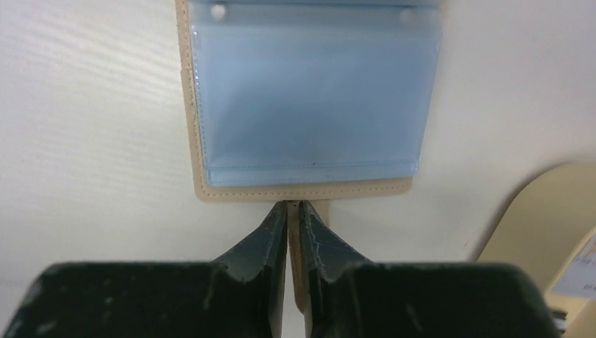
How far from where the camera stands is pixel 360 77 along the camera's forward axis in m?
0.123

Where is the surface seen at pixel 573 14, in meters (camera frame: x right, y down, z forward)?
(0.119, -0.066, 0.135)

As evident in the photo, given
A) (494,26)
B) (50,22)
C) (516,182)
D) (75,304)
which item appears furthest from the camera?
(516,182)

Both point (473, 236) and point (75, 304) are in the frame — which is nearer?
point (75, 304)

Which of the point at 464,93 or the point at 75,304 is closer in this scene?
the point at 75,304

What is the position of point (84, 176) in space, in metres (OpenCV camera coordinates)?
(-0.091, 0.003, 0.132)

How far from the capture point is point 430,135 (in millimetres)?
148

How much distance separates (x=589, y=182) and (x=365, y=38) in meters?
0.123

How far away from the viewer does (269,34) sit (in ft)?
0.374

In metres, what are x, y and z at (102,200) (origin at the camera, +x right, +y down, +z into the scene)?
(-0.087, 0.014, 0.137)

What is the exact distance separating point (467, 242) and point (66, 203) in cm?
20.4

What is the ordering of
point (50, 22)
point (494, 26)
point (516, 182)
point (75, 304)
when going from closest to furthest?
1. point (75, 304)
2. point (50, 22)
3. point (494, 26)
4. point (516, 182)

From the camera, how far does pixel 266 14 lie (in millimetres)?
112

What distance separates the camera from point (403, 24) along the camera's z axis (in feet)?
0.391

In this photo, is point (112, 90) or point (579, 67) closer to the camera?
point (112, 90)

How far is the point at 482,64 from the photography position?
13.8 cm

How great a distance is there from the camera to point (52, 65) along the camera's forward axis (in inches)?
4.49

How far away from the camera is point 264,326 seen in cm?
6.9

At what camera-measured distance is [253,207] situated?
149 millimetres

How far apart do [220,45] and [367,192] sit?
91mm

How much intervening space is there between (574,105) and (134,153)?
0.207m

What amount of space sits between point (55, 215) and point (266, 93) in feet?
0.357

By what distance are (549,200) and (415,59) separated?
0.316 feet
